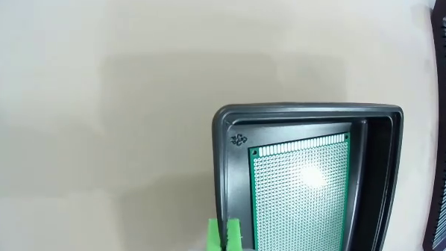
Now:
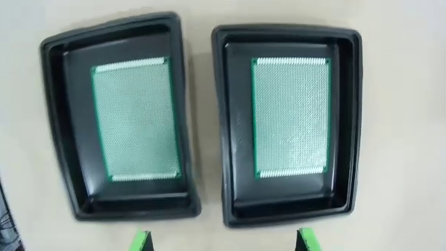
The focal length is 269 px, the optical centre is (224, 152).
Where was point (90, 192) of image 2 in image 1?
out of view
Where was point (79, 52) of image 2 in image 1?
out of view
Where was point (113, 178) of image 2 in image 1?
out of view
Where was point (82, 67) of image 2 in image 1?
out of view
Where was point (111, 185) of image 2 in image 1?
out of view
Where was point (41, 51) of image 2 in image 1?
out of view
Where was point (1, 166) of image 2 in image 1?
out of view
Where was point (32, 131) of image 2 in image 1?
out of view
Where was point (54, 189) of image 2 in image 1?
out of view
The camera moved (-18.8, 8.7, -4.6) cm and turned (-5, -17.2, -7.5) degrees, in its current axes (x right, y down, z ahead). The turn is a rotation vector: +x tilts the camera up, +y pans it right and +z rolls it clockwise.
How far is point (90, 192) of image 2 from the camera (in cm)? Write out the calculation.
Same point in image 1: out of view, so can't triangulate
Depth ≈ 27.2 cm
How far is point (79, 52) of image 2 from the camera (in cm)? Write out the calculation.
Same point in image 1: out of view, so can't triangulate
Depth ≈ 22.8 cm
